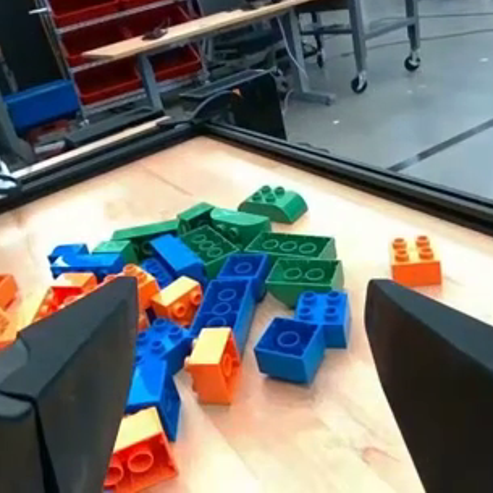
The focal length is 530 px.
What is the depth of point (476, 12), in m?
5.158
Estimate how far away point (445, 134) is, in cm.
286.3
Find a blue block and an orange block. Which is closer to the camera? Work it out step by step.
Blue block: at (291, 345), depth ≈ 30.7 cm
Orange block: at (412, 257), depth ≈ 36.5 cm
Compare the depths: 30.7 < 36.5
Answer: blue block
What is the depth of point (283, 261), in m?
0.390
